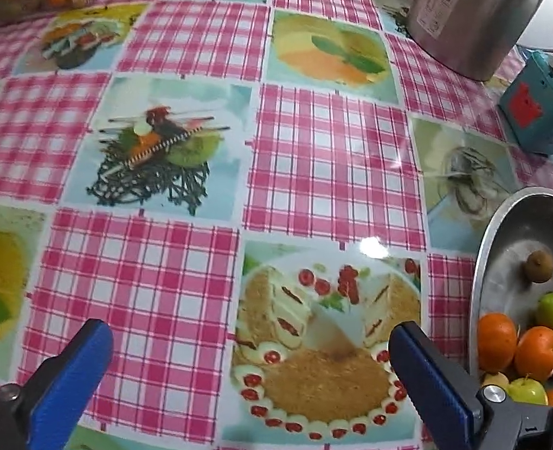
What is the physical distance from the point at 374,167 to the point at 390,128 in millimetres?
46

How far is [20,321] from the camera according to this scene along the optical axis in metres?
0.151

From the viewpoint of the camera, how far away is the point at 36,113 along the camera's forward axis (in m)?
0.208

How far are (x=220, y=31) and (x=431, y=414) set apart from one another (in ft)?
1.012

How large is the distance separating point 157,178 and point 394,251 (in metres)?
0.158

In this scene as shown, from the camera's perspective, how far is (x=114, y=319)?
0.537 feet

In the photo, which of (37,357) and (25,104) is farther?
(25,104)

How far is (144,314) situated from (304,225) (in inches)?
4.20

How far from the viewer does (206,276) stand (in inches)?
7.16

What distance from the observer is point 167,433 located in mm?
144

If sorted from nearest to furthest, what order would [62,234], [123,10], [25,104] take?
[62,234] < [25,104] < [123,10]

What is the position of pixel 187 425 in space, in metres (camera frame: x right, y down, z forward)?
(-0.044, 0.106, 0.147)

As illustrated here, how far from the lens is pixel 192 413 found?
0.493 feet

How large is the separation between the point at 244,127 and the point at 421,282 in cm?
15.8

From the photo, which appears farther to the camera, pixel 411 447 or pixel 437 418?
pixel 411 447

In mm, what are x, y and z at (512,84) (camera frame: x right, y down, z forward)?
(250, -143, 262)

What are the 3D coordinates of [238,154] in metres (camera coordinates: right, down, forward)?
(-0.025, -0.046, 0.214)

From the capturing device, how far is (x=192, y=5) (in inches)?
10.96

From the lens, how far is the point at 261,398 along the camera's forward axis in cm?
15.9

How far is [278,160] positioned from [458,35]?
9.72 inches

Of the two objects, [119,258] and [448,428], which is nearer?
[448,428]

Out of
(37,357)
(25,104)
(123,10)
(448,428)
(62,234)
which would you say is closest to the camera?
(448,428)

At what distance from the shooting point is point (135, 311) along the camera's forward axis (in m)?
0.167
